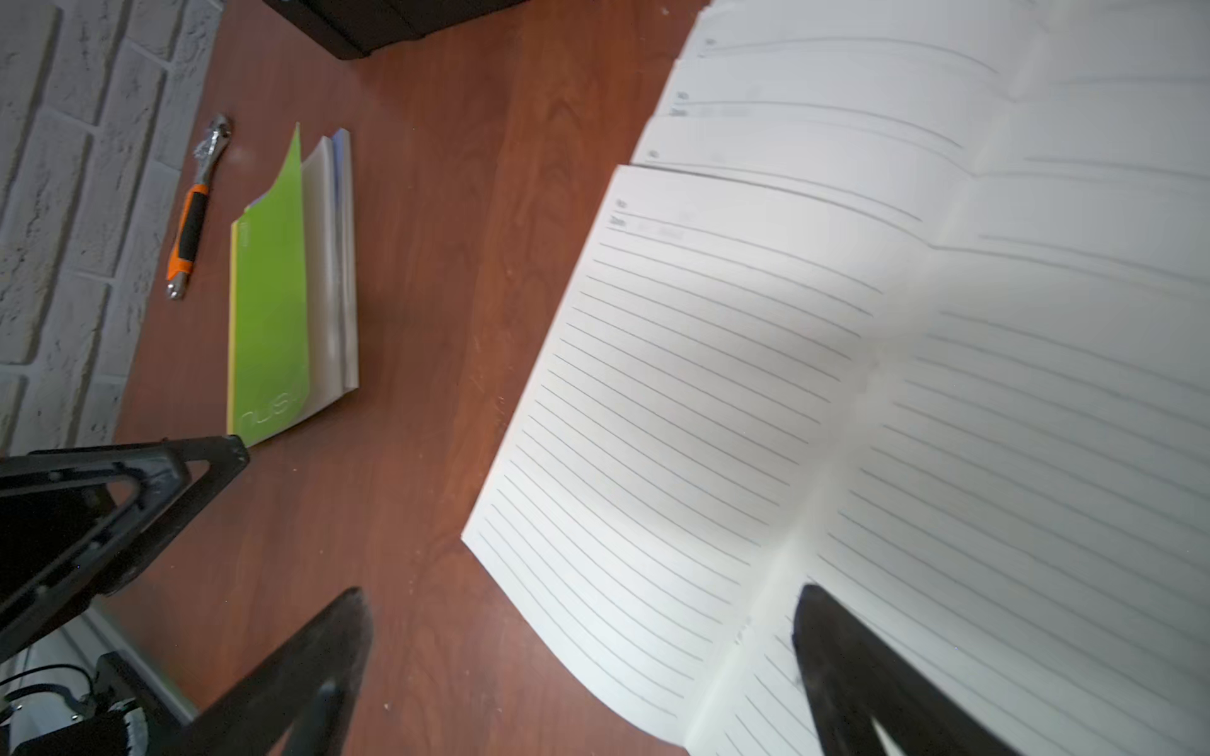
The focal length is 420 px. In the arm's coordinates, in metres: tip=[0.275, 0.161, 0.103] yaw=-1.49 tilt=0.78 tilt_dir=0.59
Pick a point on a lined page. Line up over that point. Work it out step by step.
Lined page: at (703, 366)
Going straight down, the gripper lands at: (681, 547)
Gap right in the image ~ 0.013 m
Gap up in the image ~ 0.068 m
Image right, in the arm's axes = (cos(yaw), sin(yaw)) = (cos(-1.49), sin(-1.49)) = (0.081, -0.997)
Image up, in the arm's axes = (-sin(yaw), cos(yaw)) = (0.997, 0.081)
Move = gap right * image right + gap up * image up = 0.013 * (0.081, -0.997) + 0.068 * (0.997, 0.081) = (0.069, -0.007) m
Goal = tip + move = (0.275, 0.161) + (0.069, -0.007) = (0.344, 0.154) m
Length of the move = sqrt(0.069**2 + (-0.007)**2) = 0.069 m
Already lined up (within 0.02 m)? 0.069 >= 0.02, so no
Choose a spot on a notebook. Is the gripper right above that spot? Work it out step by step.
Notebook: at (292, 344)
Going straight down, the gripper lands at: (681, 547)
Gap right in the image ~ -0.288 m
Gap up in the image ~ 0.109 m
Image right, in the arm's axes = (cos(yaw), sin(yaw)) = (cos(-1.49), sin(-1.49)) = (0.081, -0.997)
Image up, in the arm's axes = (-sin(yaw), cos(yaw)) = (0.997, 0.081)
Move = gap right * image right + gap up * image up = -0.288 * (0.081, -0.997) + 0.109 * (0.997, 0.081) = (0.085, 0.296) m
Goal = tip + move = (0.275, 0.161) + (0.085, 0.296) = (0.360, 0.457) m
Length of the move = sqrt(0.085**2 + 0.296**2) = 0.308 m
Lined up (within 0.02 m)? 0.308 >= 0.02, so no
